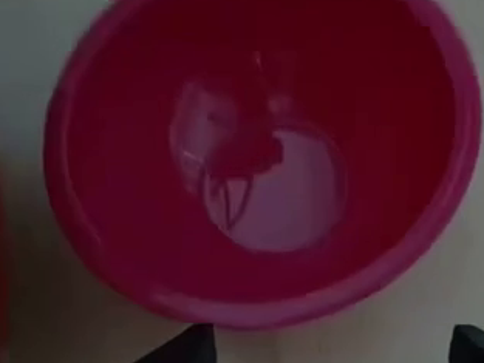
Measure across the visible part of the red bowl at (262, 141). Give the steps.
Real size ~ 11.6 cm
Opposite edges: (45, 152), (475, 152)
Size in the image = 475 - 45 = 430 px
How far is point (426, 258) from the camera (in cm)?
16.7
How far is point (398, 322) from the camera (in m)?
0.16
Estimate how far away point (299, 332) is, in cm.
16.5
